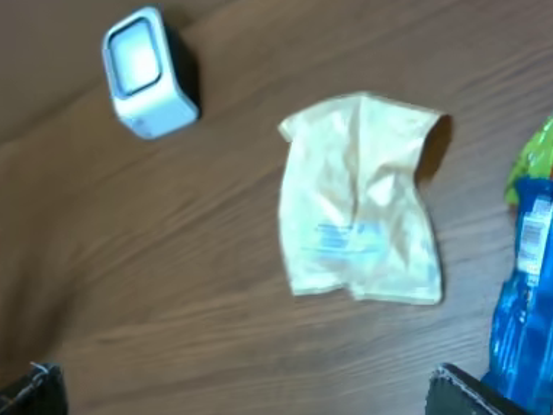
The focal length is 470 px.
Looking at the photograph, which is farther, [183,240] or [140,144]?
[140,144]

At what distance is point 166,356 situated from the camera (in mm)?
493

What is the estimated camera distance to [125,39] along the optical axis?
54.6 cm

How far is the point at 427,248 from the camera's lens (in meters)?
0.382

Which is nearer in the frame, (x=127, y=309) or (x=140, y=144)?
(x=127, y=309)

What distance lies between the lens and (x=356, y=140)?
1.354ft

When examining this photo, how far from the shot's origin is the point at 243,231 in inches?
19.38

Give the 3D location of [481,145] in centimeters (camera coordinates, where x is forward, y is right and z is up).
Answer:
(40.4, 16.9, 5.1)

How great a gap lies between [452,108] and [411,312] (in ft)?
0.597

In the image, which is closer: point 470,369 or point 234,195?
point 470,369

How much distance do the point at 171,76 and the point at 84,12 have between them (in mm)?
178

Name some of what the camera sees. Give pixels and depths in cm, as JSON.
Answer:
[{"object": "pouch", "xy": [360, 199], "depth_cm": 40.2}]

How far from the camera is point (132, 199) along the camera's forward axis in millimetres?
586

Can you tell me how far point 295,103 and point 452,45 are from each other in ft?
0.522

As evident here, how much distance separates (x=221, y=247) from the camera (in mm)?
500

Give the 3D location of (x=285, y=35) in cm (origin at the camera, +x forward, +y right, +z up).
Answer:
(54.4, 0.9, 19.7)

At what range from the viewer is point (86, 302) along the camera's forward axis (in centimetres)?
57.3

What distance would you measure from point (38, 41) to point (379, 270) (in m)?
0.542
